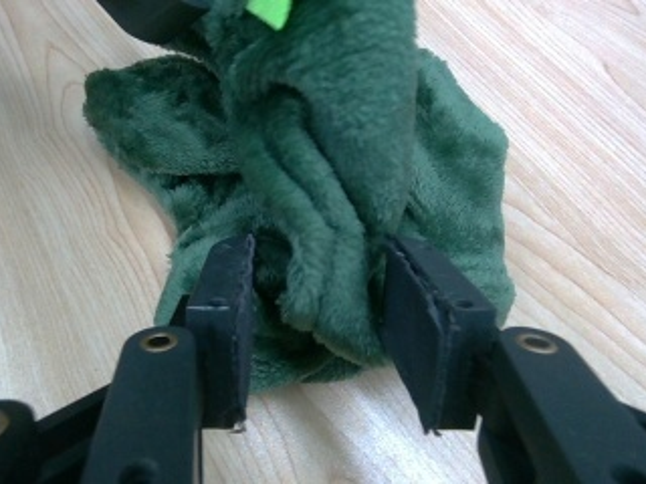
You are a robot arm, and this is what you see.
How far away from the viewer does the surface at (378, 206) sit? About 9.9cm.
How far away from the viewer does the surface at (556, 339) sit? About 7.3cm.
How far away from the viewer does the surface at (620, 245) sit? About 18.7cm.
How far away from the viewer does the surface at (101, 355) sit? About 14.1cm.
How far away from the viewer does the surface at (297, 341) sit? About 11.1cm.
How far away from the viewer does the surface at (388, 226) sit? About 10.0cm.
